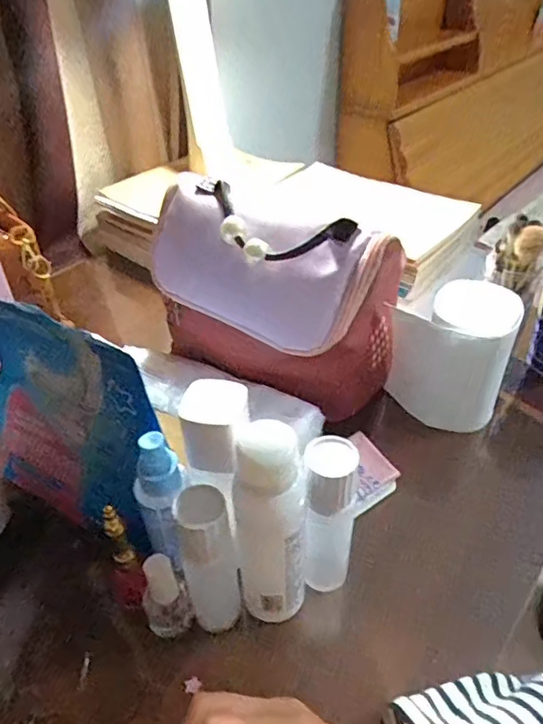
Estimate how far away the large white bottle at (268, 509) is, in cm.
35.1
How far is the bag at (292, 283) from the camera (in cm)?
52.9
